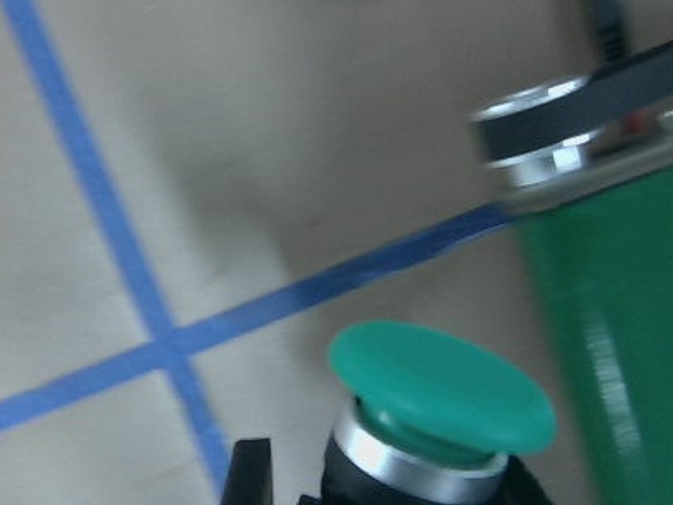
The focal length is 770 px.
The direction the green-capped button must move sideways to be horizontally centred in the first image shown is left.
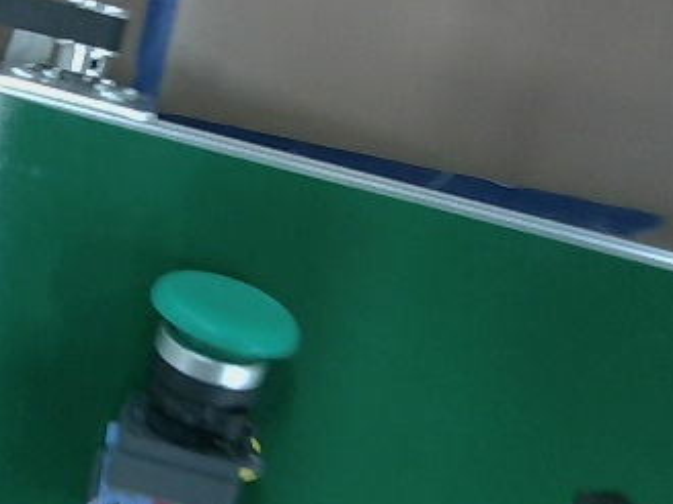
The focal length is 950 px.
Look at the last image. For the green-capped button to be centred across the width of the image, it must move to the right.
